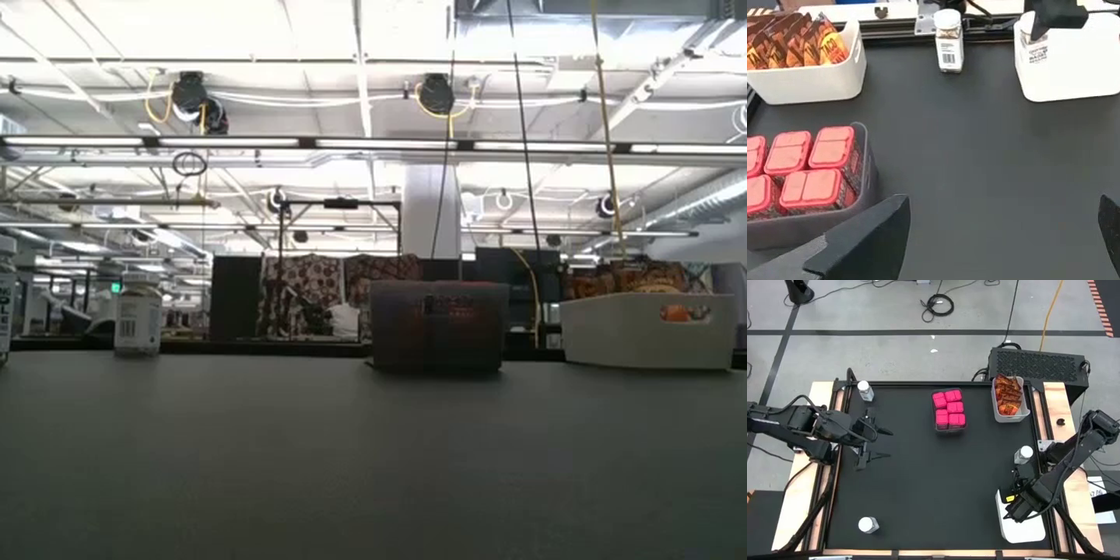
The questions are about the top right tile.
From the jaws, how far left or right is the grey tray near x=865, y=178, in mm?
Left 143 mm.
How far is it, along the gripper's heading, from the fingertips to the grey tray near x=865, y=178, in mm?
269 mm.
